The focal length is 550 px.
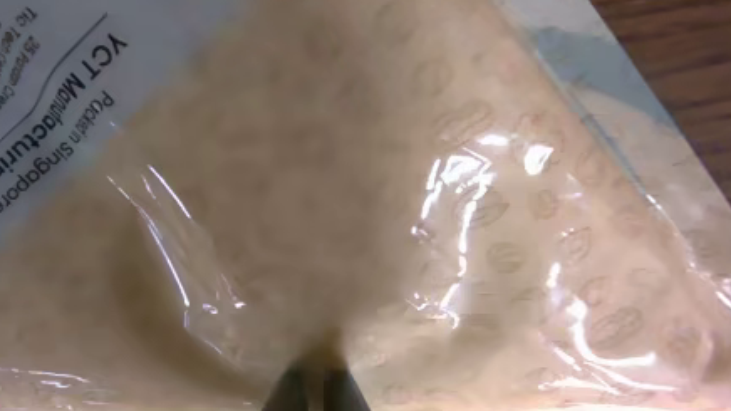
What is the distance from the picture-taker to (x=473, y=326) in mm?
100

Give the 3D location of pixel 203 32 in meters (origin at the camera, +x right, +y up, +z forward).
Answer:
(-0.026, 0.028, 0.085)

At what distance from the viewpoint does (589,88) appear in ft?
0.300

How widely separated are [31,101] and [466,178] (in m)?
0.074

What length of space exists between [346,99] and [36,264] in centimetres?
6.2

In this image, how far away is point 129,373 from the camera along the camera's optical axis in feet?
0.324

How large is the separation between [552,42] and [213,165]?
59 mm

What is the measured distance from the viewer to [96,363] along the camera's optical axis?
9.8 centimetres

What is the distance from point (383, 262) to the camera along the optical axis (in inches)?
3.79

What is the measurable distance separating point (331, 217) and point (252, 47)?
0.101 ft

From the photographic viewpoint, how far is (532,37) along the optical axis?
8.9 cm

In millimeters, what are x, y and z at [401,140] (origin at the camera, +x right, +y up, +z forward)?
(6, 11, 91)

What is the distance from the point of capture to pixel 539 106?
0.091m

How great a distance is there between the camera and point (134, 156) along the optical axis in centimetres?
8.9
